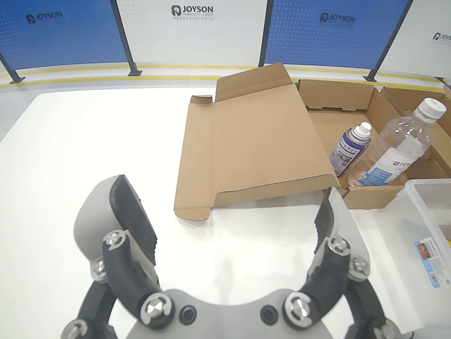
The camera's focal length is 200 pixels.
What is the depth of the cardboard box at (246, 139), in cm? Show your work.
Actual span ~ 26.8 cm
Edge pixels: (181, 156), (312, 123)
Apparent span = sqrt((312 - 181)**2 + (156 - 123)**2) = 135 px
Distance = focal length * actual span / apparent span = 200 * 26.8 / 135 = 39.7 cm
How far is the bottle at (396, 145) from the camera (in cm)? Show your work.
Actual span ~ 6.4 cm
Edge pixels: (381, 132), (415, 160)
Apparent span = sqrt((415 - 381)**2 + (160 - 132)**2) = 44 px
Distance = focal length * actual span / apparent span = 200 * 6.4 / 44 = 29.1 cm
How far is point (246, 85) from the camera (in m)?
0.479
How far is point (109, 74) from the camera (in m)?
2.139
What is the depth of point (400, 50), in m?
2.070
